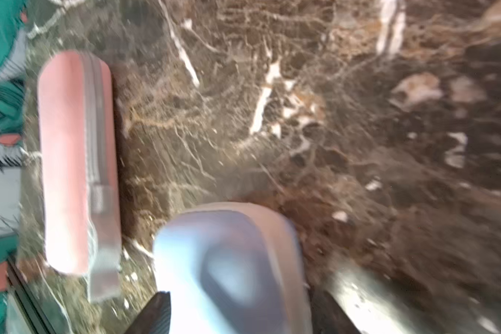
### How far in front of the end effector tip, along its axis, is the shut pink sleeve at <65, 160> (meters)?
It's 0.111 meters.

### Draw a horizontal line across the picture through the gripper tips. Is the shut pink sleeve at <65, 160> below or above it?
The shut pink sleeve at <65, 160> appears above the gripper tips in the picture.

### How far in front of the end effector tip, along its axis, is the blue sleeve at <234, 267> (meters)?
It's 0.009 meters.

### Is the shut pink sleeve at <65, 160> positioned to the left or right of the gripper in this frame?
From what I can see, left.

